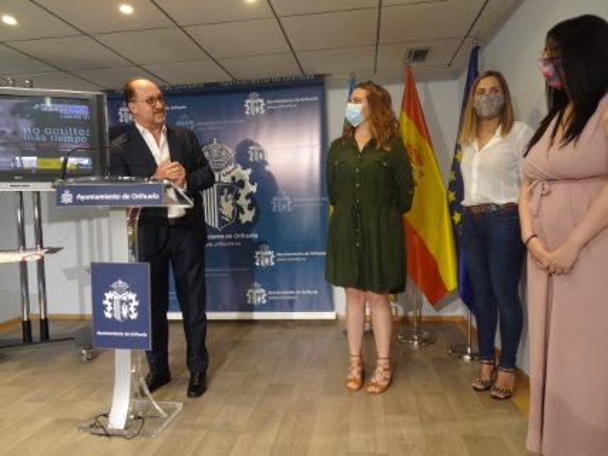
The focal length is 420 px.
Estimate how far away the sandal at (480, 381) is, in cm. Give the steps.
Endpoints: (492, 360), (479, 391)
Physical size ≈ 19.1 cm
Apparent size = sqrt((492 - 479)^2 + (391 - 360)^2) = 34 px
Distance from the camera = focal length * physical size / apparent size = 420 * 19.1 / 34 = 235.9 cm
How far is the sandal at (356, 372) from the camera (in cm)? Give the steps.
Endpoints: (357, 355), (353, 391)
Physical size ≈ 20.9 cm
Apparent size = sqrt((357 - 353)^2 + (391 - 355)^2) = 36 px
Distance from the camera = focal length * physical size / apparent size = 420 * 20.9 / 36 = 243.8 cm
